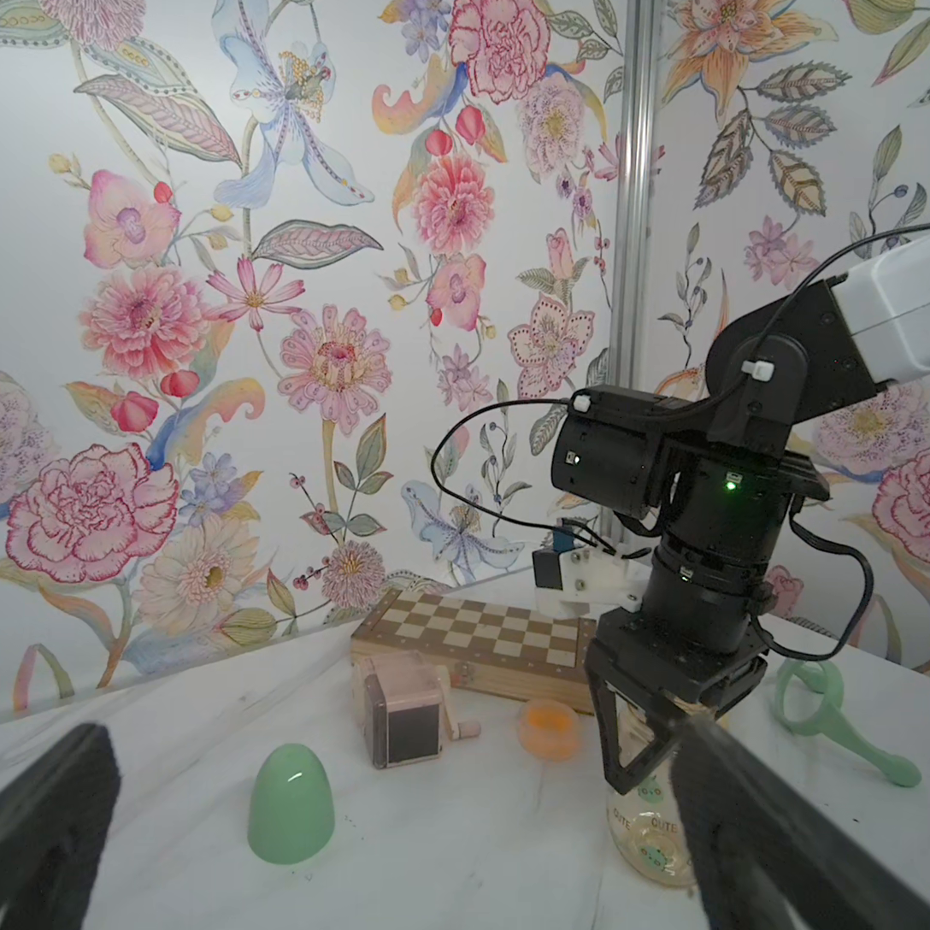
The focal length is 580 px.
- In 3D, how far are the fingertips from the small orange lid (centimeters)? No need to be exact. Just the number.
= 43
